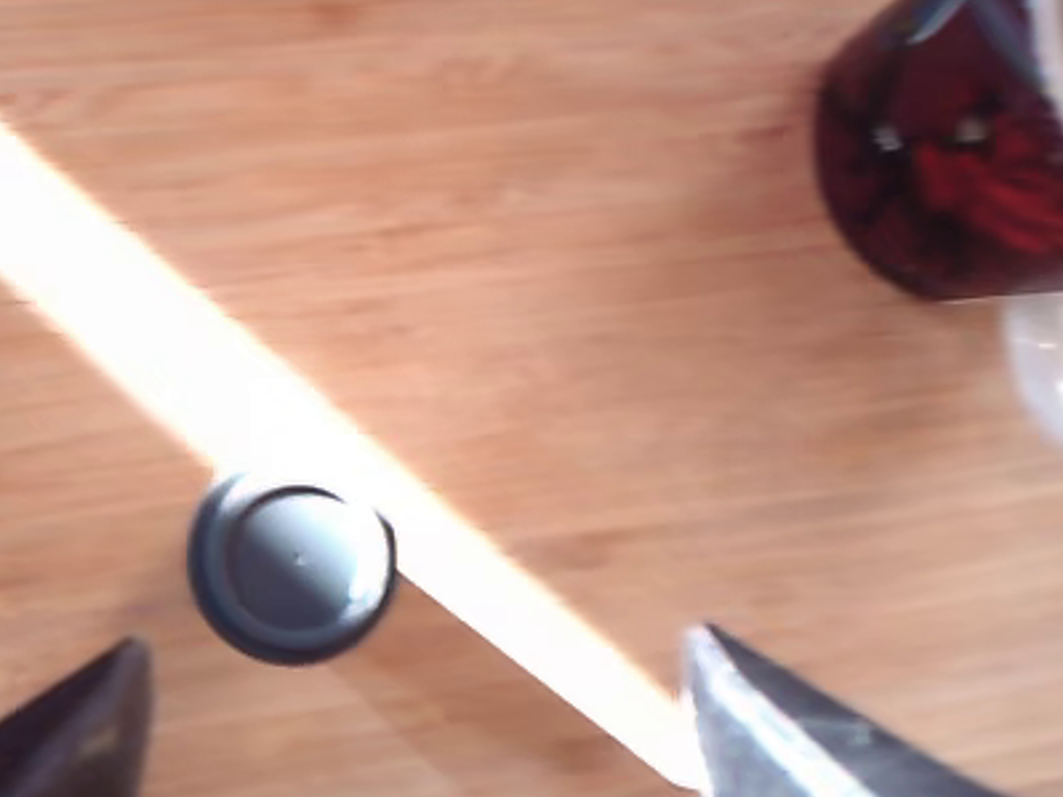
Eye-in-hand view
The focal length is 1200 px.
Set the gripper width for the grey coffee capsule near (291, 569): how wide is it, in m?
0.04
Which object has the greater depth, the wooden table near (571, 153) or the red coffee cup near (1024, 73)?
wooden table
